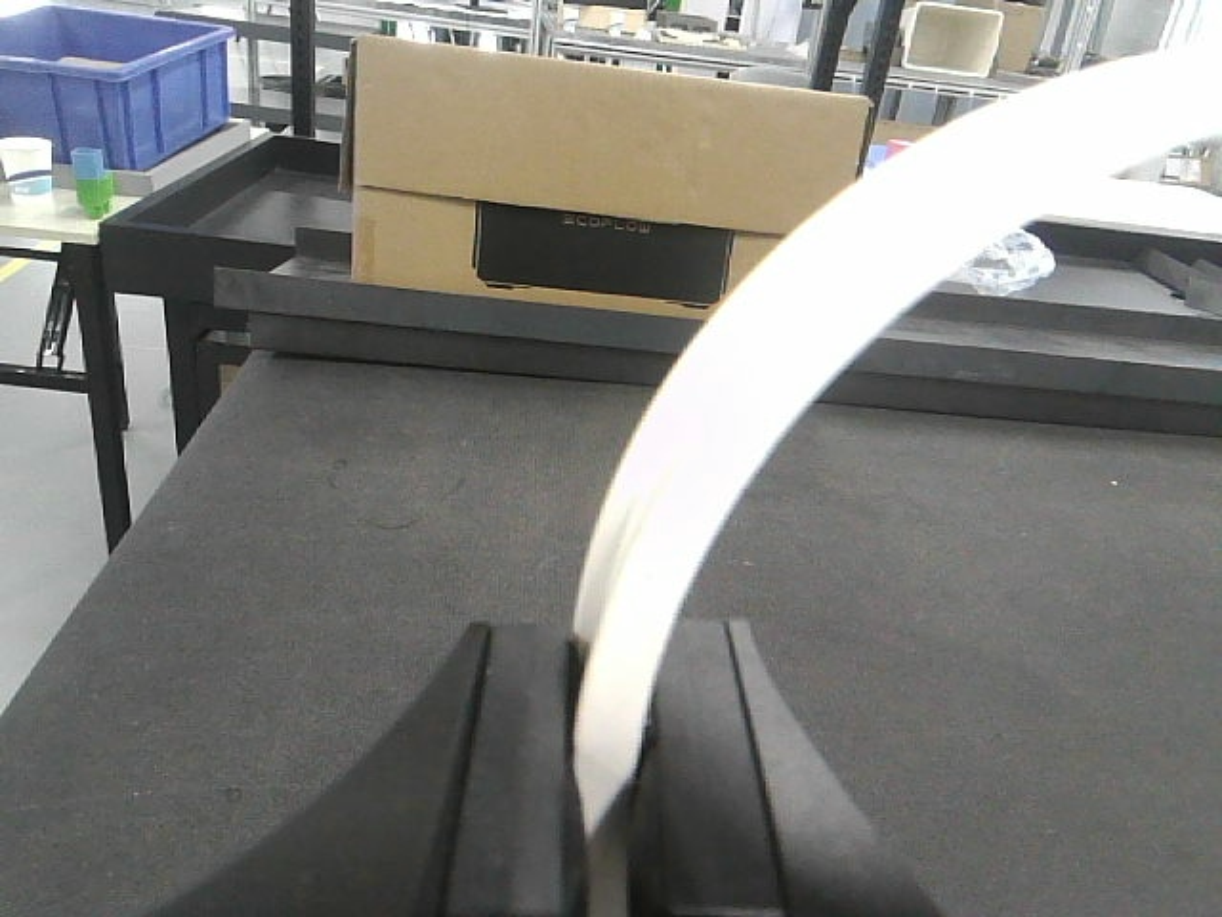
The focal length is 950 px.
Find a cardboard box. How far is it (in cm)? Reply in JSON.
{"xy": [590, 180], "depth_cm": 88.3}
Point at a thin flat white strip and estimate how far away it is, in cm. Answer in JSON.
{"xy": [766, 363], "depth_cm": 8.5}
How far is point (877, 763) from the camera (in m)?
0.52
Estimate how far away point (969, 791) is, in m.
0.51
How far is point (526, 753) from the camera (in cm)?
8.2
